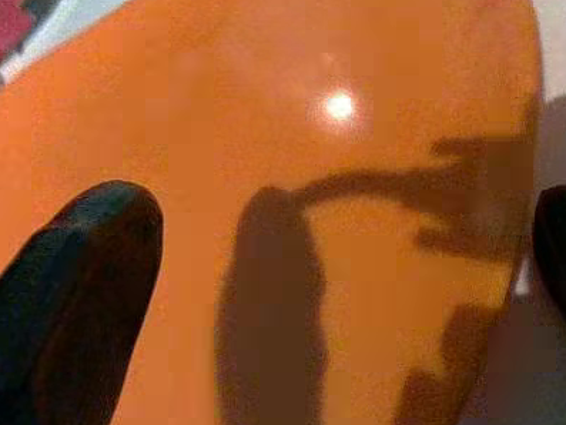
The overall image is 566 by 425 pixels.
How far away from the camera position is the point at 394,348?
102 mm

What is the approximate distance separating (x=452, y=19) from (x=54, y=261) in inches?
3.80

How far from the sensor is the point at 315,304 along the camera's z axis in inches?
4.55

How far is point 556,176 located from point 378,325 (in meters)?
0.04

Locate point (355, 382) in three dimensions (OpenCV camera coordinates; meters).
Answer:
(0.013, 0.030, 0.103)

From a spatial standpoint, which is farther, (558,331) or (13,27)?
(13,27)

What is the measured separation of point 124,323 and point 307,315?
4.1cm

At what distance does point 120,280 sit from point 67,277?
0.044 feet

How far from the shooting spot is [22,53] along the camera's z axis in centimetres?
31.6

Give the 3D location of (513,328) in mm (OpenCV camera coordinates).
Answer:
(38, 19, 95)

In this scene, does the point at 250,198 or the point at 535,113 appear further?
the point at 250,198

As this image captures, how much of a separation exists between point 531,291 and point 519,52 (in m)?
0.05

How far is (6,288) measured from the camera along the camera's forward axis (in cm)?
6.9

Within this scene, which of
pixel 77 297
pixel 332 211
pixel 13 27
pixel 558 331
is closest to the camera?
pixel 77 297

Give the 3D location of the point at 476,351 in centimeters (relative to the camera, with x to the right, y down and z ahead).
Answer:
(3.2, 2.3, 9.5)

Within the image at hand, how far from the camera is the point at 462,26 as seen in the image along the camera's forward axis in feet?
0.40

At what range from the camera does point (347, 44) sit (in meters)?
0.14

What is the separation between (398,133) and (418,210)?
0.02 m

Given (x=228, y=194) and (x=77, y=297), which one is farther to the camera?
(x=228, y=194)

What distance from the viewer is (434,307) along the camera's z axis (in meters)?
0.10

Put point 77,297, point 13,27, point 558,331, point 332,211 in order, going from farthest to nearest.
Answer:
point 13,27, point 332,211, point 558,331, point 77,297

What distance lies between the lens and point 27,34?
31.9 cm

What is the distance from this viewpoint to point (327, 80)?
5.60 inches
